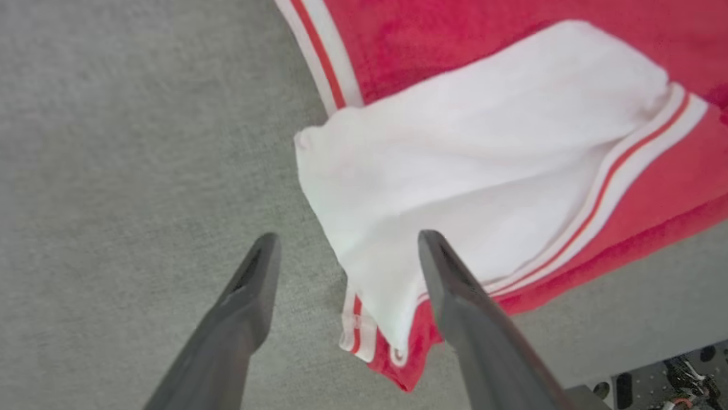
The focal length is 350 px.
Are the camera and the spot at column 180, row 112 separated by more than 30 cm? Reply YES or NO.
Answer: NO
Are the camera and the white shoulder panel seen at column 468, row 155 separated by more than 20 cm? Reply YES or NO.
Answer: NO
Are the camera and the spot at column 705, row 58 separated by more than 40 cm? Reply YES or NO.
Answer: NO
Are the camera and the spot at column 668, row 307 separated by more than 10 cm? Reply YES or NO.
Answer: YES
